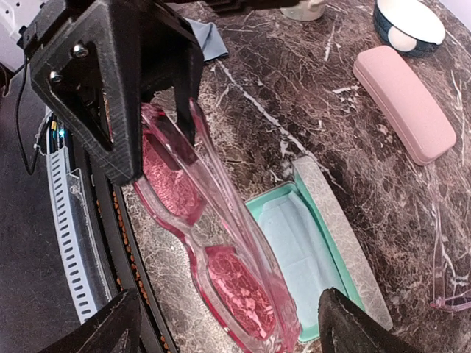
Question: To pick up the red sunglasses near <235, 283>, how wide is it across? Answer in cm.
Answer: The red sunglasses near <235, 283> is approximately 1.7 cm in width.

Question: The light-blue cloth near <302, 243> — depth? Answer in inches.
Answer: Looking through the camera, the light-blue cloth near <302, 243> is about 9.7 in away.

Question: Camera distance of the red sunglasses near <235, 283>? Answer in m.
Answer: Relative to the camera, the red sunglasses near <235, 283> sits at a depth of 0.105 m.

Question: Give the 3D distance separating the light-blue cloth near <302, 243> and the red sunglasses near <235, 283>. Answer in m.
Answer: distance from the light-blue cloth near <302, 243> to the red sunglasses near <235, 283> is roughly 0.159 m

